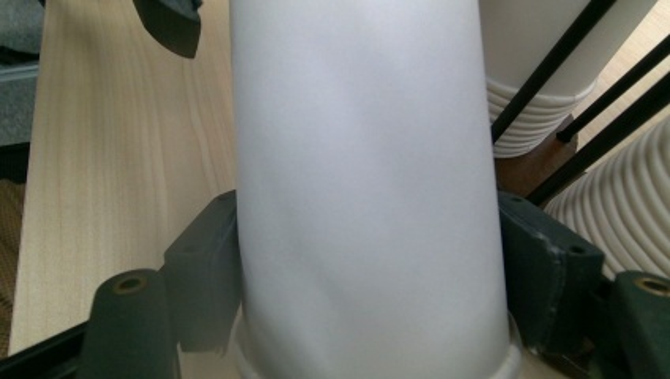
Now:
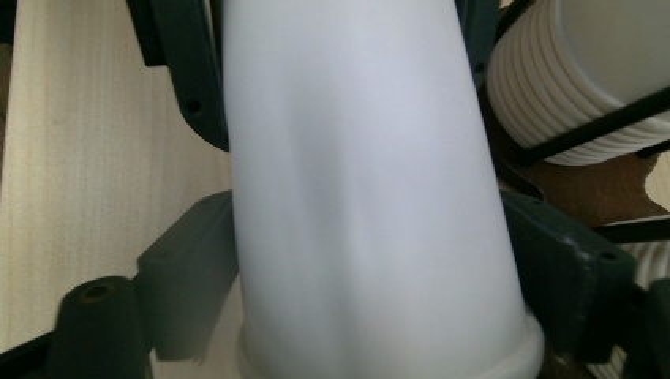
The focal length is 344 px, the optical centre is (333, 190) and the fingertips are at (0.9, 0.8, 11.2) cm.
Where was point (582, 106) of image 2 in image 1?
[496, 101]
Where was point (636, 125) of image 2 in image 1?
[535, 104]
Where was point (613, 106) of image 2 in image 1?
[514, 93]
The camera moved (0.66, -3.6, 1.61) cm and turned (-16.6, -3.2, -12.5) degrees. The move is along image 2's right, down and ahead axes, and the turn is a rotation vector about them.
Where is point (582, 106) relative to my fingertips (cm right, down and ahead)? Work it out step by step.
Match in image 1: (496, 101)
Lens distortion: small
Without the rotation = (496, 101) rotated by (16.6, 3.2, 12.5) degrees = (570, 26)
Disparity in y = 26 - 106 = -80 px
Pixels from centre = 26 - 190 = -164 px
Depth = (focal length * move down - pixels from centre * move ahead) / disparity = (344 * (-3.6) - (-164) * 1.61) / (-80) = (-1238.4 - (-264.04)) / (-80) = -974.36 / (-80) = 12.2 cm
Right of the camera = (x - centre x) * depth / focal length = (582 - 333) * 12.2 / 344 = 8.8 cm
Down from the camera = (y - centre y) * depth / focal length = (106 - 190) * 12.2 / 344 = -3.0 cm
From the fingertips = (right, down, depth) - fingertips = (8.8, -3.0, 12.2) - (0.9, 0.8, 11.2) = (7.9, -3.8, 1.0) cm
Between the fingers? no
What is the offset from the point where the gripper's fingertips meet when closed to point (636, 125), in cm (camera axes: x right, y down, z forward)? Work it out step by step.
Match in image 1: (535, 104)
Lens distortion: small
Without the rotation = (535, 104) rotated by (16.6, 3.2, 12.5) degrees = (613, 39)
Disparity in y = 39 - 125 = -86 px
Pixels from centre = 39 - 190 = -151 px
Depth = (focal length * move down - pixels from centre * move ahead) / disparity = (344 * (-3.6) - (-151) * 1.61) / (-86) = (-1238.4 - (-243.11)) / (-86) = -995.29 / (-86) = 11.6 cm
Right of the camera = (x - centre x) * depth / focal length = (636 - 333) * 11.6 / 344 = 10.2 cm
Down from the camera = (y - centre y) * depth / focal length = (125 - 190) * 11.6 / 344 = -2.2 cm
From the fingertips = (right, down, depth) - fingertips = (10.2, -2.2, 11.6) - (0.9, 0.8, 11.2) = (9.3, -3.0, 0.4) cm
Between the fingers? no
